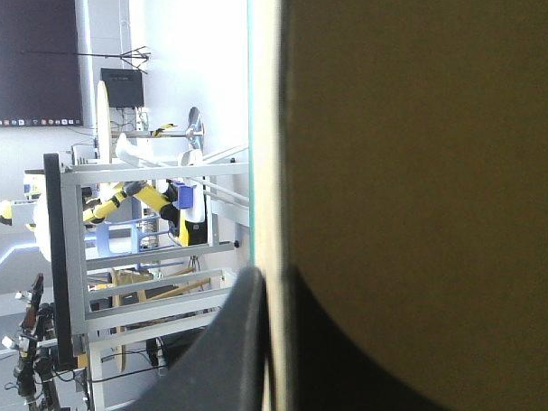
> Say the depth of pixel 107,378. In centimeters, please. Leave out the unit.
199
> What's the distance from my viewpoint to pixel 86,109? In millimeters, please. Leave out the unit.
5505
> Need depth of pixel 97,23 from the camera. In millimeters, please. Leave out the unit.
5415
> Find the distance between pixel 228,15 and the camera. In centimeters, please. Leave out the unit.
310
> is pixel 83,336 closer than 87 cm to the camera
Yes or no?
no
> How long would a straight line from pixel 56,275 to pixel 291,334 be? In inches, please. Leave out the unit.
73
